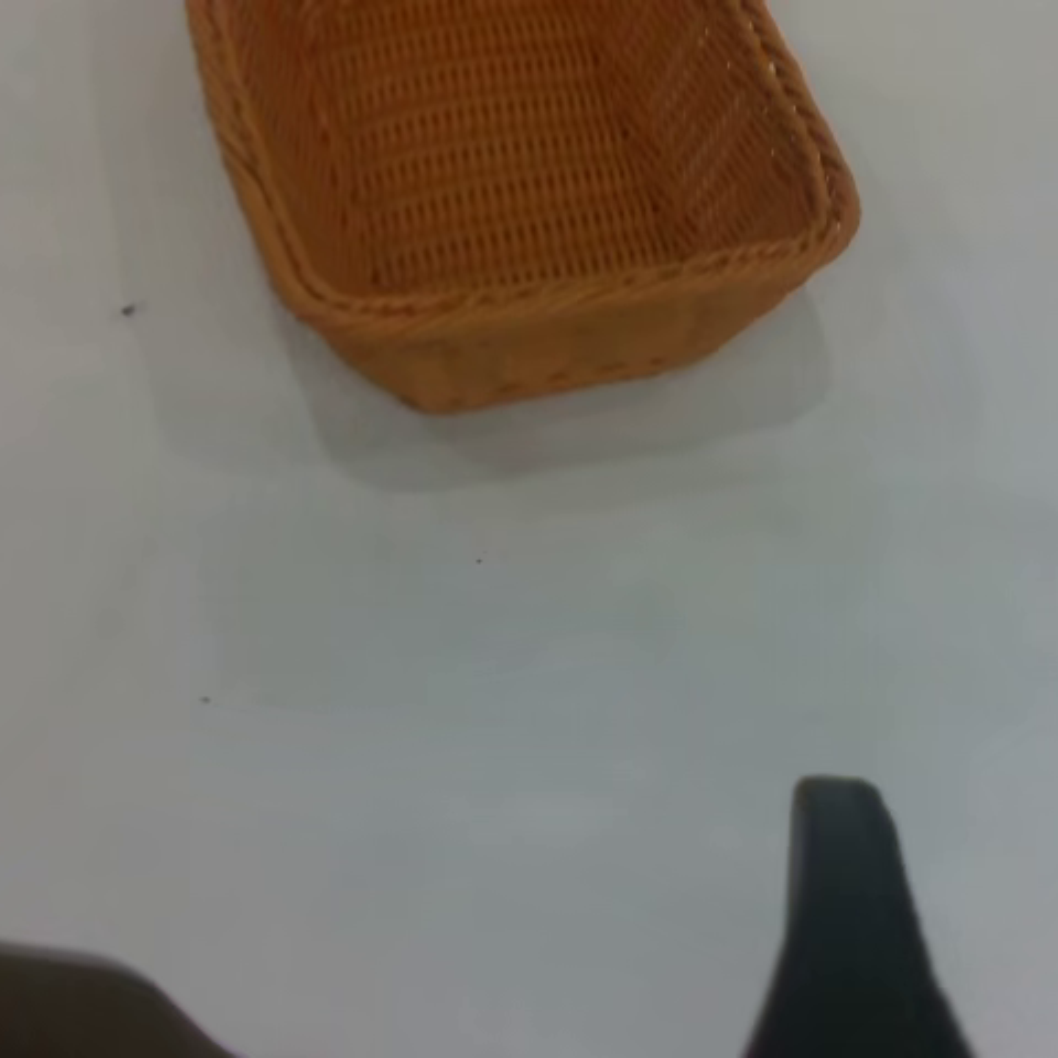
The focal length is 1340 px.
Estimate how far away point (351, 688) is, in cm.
45.3
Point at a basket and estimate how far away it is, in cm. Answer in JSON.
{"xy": [516, 199], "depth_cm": 54.4}
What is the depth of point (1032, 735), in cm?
45.8
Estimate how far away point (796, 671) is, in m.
0.465
